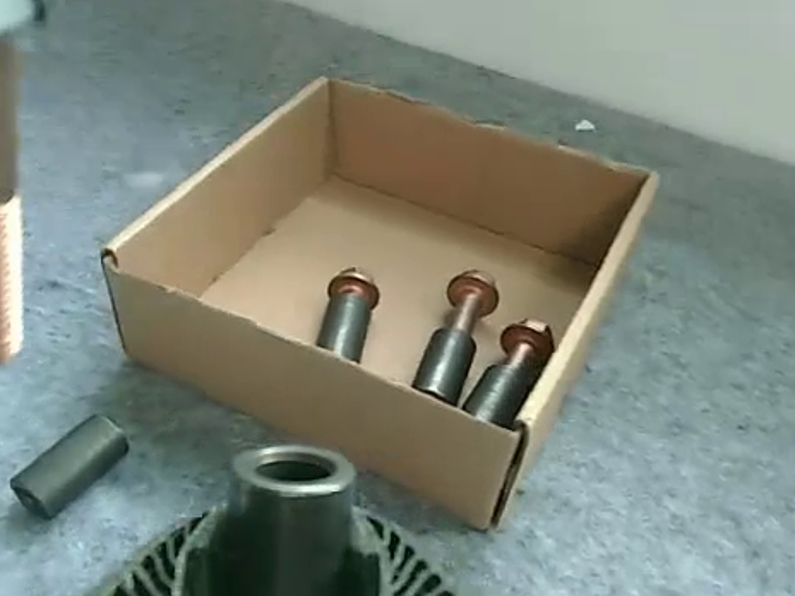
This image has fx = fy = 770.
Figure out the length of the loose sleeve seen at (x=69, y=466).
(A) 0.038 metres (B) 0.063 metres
A
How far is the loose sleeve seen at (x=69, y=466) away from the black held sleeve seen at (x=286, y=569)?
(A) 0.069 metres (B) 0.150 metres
B
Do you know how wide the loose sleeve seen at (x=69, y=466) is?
0.018 metres.
